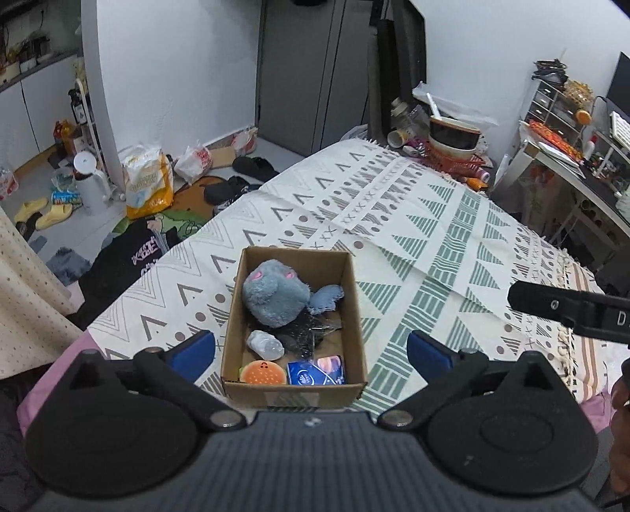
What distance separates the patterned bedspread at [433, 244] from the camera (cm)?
59.3
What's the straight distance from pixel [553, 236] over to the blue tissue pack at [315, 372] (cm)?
114.4
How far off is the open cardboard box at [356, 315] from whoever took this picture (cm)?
35.8
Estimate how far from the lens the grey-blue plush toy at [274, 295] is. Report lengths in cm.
37.3
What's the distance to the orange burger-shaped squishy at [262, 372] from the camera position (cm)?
35.3
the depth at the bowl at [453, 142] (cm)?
73.5
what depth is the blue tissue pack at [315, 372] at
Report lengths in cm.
36.7
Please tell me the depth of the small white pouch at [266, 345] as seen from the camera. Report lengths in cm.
37.4
